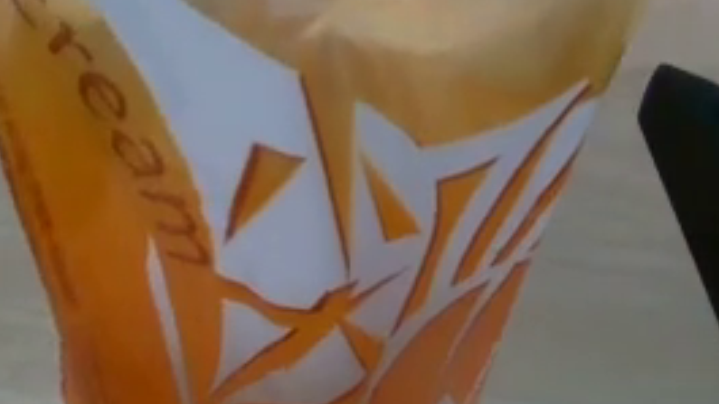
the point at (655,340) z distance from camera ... 8.6 inches
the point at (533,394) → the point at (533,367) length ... 0.3 inches
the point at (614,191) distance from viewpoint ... 9.8 inches
